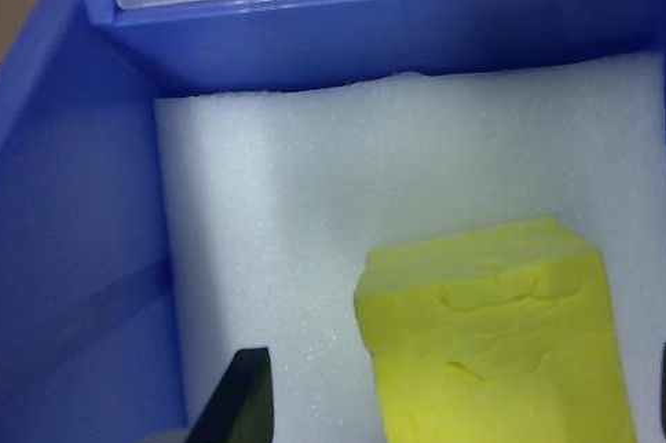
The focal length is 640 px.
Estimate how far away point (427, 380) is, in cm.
15.3
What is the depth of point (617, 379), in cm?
15.3
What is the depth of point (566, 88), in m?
0.21
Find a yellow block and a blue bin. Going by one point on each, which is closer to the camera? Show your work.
Yellow block: pixel (498, 344), depth ≈ 15.3 cm
Blue bin: pixel (394, 21), depth ≈ 18.7 cm
Depths: 15.3 < 18.7
Closer: yellow block
